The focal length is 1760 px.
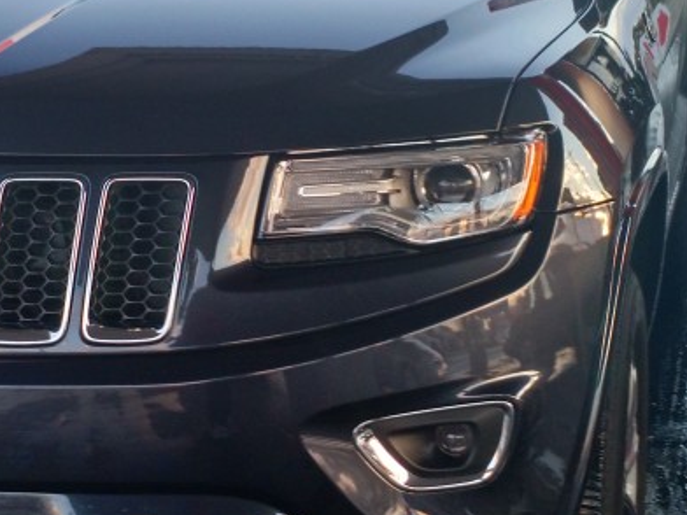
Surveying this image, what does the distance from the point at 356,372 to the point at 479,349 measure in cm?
17

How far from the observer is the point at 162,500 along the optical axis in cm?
221

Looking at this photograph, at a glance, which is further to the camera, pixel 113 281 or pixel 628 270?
pixel 628 270

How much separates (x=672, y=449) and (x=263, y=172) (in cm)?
264

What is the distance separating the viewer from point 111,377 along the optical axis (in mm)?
2226

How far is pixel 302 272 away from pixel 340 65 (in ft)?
1.08

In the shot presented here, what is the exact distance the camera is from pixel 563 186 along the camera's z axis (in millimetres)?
2423

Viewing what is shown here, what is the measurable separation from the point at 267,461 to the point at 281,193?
354 millimetres

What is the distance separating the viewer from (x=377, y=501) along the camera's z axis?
7.35 feet

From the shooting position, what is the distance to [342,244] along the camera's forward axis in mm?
2305

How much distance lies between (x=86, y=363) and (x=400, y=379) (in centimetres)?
40

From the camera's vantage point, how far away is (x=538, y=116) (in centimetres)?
243

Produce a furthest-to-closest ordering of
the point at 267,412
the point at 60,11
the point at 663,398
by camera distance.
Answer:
1. the point at 663,398
2. the point at 60,11
3. the point at 267,412

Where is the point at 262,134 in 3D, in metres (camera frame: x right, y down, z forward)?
(-0.11, -0.16, 2.31)

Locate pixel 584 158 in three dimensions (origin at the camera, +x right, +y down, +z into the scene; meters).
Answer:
(0.34, -0.14, 2.51)

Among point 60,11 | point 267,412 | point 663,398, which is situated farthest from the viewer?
point 663,398

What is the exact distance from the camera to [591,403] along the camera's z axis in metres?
2.46

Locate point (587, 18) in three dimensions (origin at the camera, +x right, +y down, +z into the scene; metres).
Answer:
(0.41, -0.40, 2.97)

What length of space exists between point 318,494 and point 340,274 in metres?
0.28

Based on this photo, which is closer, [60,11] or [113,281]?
[113,281]

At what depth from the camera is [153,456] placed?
7.22 feet

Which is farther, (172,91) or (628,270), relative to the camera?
(628,270)

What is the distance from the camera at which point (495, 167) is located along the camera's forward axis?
2375mm
